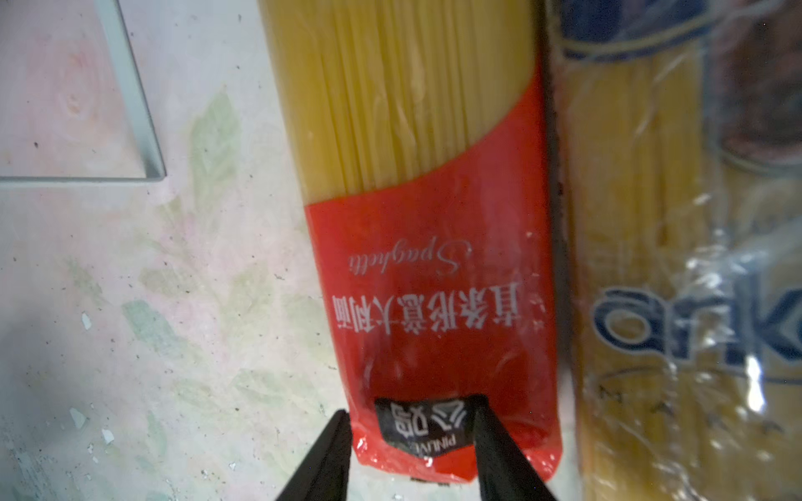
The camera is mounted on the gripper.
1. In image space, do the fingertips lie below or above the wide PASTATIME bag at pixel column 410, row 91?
The fingertips appear below the wide PASTATIME bag at pixel column 410, row 91 in the camera image.
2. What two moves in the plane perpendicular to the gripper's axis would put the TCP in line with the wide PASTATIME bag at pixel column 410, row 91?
Move 0.001 m to the right and 0.091 m up.
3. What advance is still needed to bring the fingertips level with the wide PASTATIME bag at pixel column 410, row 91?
Estimated 0.019 m.
